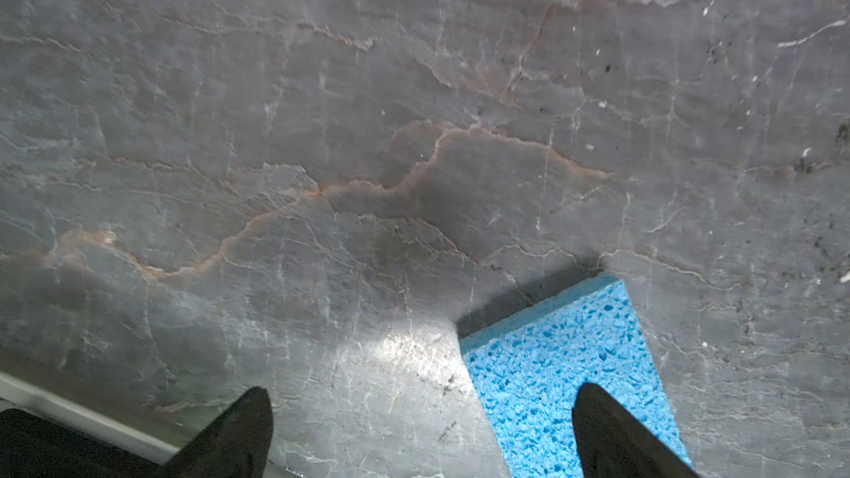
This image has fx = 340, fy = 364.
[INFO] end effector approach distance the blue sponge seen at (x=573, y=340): 1.9 inches.
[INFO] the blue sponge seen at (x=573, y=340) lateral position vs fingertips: Right: 2.6 inches.
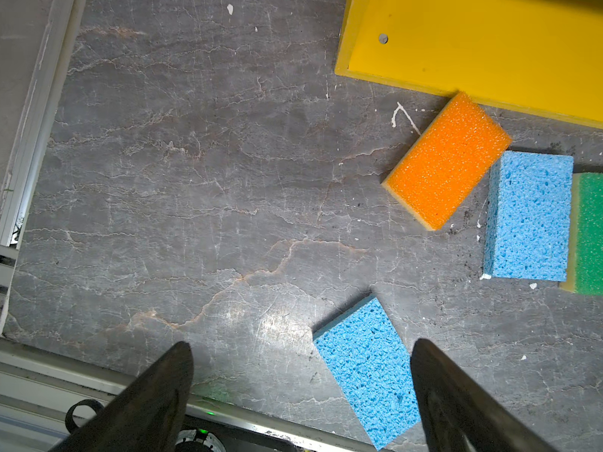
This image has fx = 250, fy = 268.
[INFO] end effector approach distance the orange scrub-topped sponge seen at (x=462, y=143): 7.5 inches.
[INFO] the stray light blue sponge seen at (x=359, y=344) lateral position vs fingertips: Right: 2.3 inches.
